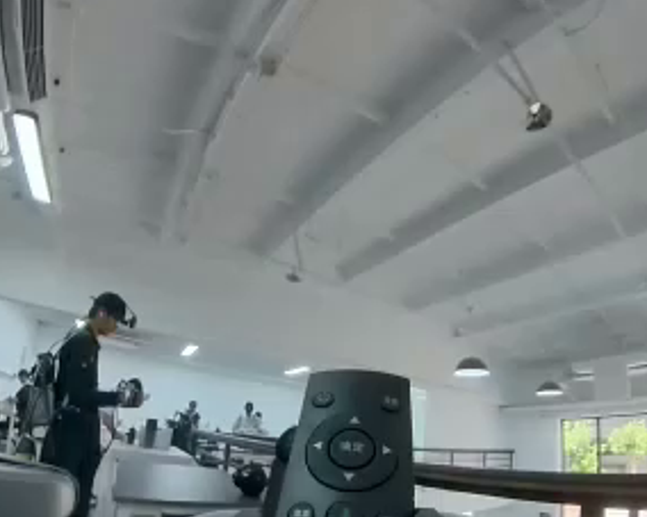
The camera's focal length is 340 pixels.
> Say the depth of the spot at 324,258. Answer in feet.
17.1 feet
> What's the depth to the spot at 529,331 (feet)?
17.8 feet
> how far between the spot at 529,331 and the spot at 67,185
Answer in feet.
23.5 feet
> At what distance from the camera does the spot at 313,265 appear (feet)?
17.7 feet
